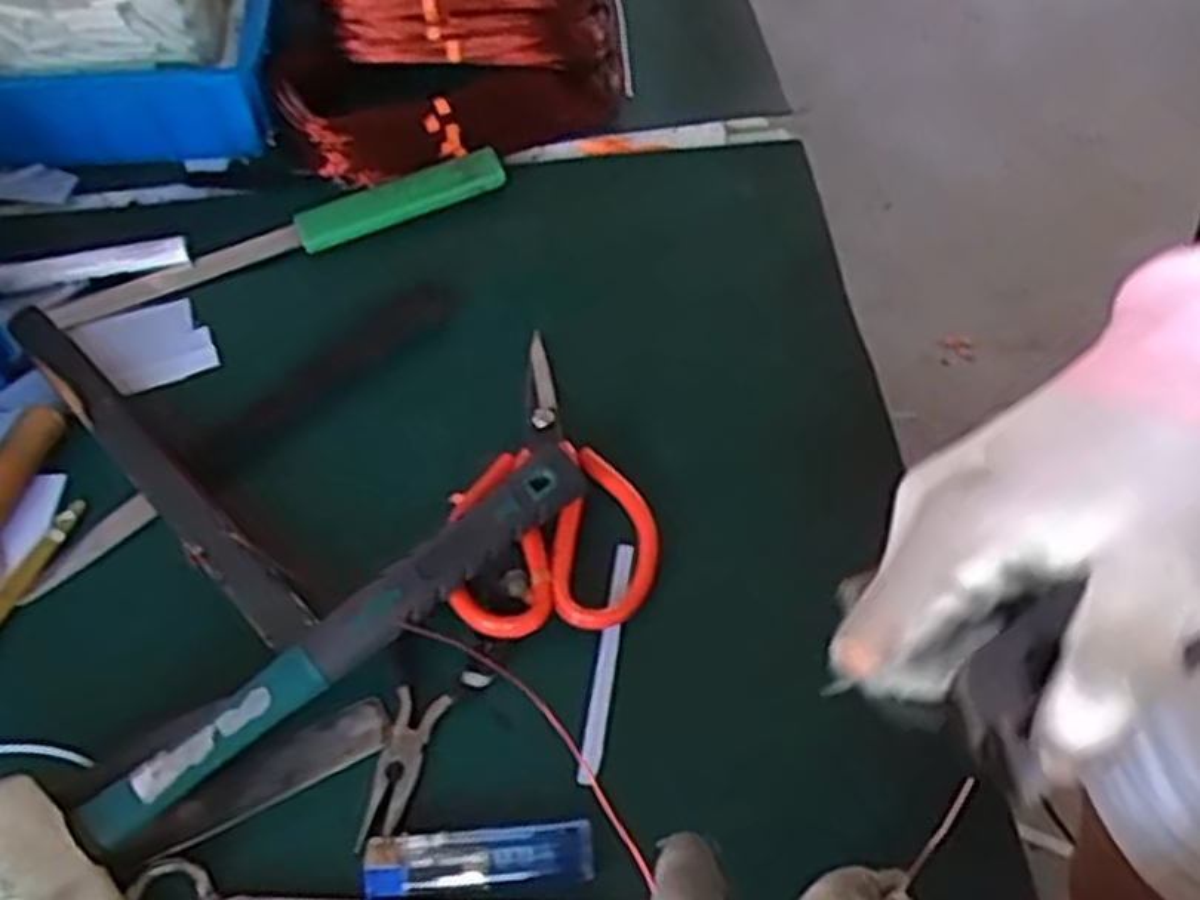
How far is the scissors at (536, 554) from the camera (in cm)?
51.7
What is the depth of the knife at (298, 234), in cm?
61.1
